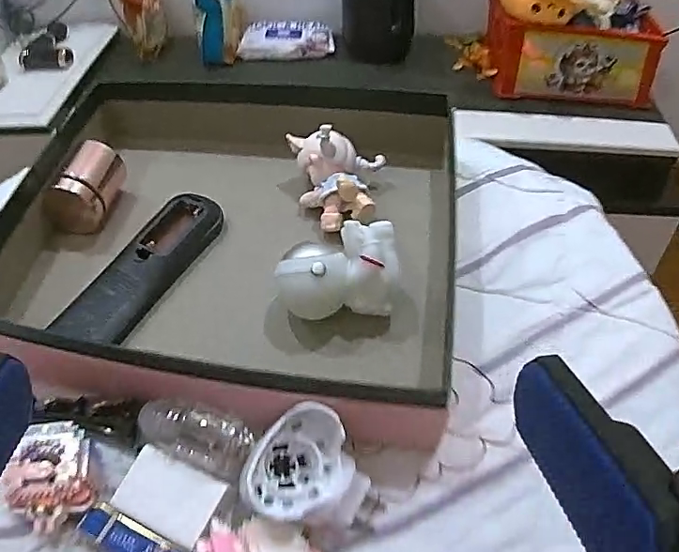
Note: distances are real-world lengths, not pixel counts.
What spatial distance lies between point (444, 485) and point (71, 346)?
0.200 metres

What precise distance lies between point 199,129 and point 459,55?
836 mm

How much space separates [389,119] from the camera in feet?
1.339

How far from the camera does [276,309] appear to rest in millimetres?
344

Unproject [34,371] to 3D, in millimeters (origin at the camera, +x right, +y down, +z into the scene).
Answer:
(-172, 60, 297)

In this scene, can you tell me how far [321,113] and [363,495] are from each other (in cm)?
27.1

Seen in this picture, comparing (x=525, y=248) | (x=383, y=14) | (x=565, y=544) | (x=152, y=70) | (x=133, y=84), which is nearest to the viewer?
(x=565, y=544)

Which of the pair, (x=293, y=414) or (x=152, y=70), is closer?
(x=293, y=414)

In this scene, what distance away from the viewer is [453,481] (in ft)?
0.911

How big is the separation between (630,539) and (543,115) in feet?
3.329

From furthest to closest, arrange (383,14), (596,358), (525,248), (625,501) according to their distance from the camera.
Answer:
(383,14), (525,248), (596,358), (625,501)

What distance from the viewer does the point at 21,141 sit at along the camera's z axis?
0.984 metres

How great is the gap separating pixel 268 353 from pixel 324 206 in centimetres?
10.8

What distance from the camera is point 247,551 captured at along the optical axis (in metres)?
0.236

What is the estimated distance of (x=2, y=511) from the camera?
256 mm

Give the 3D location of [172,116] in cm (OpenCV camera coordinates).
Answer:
(-13.0, -12.4, 42.8)

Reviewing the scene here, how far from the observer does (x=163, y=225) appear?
1.214 ft

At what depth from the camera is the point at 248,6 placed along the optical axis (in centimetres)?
114.3

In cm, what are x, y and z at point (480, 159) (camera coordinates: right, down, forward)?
(11.0, -8.7, 43.0)

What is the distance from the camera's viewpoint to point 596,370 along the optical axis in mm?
311

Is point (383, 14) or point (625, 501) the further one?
point (383, 14)

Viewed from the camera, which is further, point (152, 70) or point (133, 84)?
point (152, 70)

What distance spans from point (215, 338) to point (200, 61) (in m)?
0.937
